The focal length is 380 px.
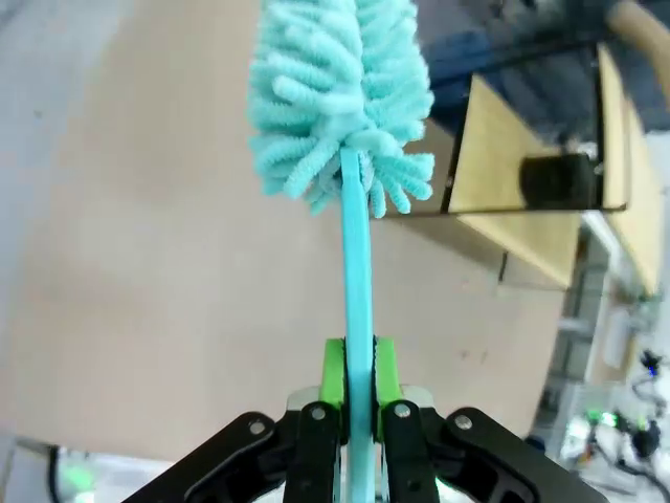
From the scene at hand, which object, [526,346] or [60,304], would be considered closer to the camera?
[60,304]

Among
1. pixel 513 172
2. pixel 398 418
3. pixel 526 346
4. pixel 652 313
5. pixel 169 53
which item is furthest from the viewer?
pixel 652 313

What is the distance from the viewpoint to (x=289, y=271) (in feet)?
1.595

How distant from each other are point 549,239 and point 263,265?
45.5 cm

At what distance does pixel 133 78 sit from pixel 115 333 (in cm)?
29.0

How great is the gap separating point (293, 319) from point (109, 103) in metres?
0.351

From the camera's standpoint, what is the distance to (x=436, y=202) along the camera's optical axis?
2.087 feet

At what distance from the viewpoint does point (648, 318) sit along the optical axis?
7.328 feet

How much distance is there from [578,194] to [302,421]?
49.0 centimetres

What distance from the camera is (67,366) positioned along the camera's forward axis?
1.091ft

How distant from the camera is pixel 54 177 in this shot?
32.1 cm

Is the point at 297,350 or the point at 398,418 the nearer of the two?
the point at 398,418

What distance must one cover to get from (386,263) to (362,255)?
1.462 feet

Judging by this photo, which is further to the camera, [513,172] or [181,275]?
[513,172]

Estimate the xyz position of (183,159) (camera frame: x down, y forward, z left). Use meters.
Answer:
(-0.111, 0.403, 0.174)

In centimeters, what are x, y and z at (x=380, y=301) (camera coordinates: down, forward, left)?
(6.7, 57.4, -6.9)

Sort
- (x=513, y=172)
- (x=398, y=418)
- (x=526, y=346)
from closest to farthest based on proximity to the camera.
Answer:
(x=398, y=418) < (x=513, y=172) < (x=526, y=346)

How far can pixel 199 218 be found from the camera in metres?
0.417

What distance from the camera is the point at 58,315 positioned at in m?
0.328

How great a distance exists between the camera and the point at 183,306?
0.411 metres

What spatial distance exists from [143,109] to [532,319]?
0.925 metres

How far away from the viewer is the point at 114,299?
366 millimetres

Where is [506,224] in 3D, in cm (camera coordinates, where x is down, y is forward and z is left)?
(-4.4, 47.8, -23.1)
